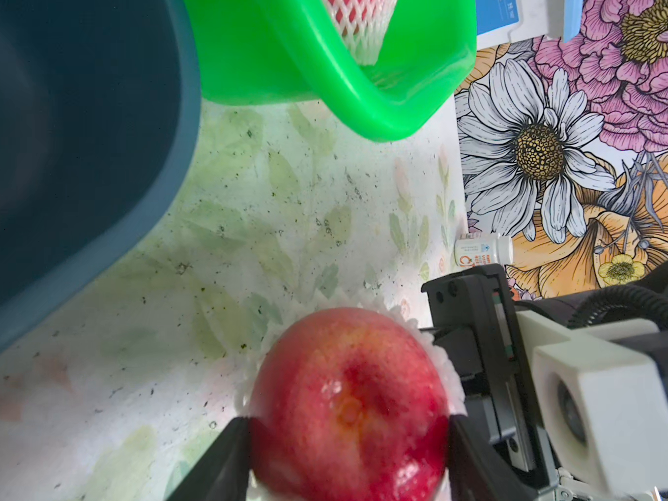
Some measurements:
Query: Of point x=626, y=175 and the red apple at x=350, y=424, which is a longer way from the camera?
Result: point x=626, y=175
Query: I need to know which of point x=645, y=414 and point x=139, y=459 is farther from the camera.
Result: point x=139, y=459
Query: So how far away from us is point x=370, y=124 in this picture in inches?
Result: about 3.9 inches
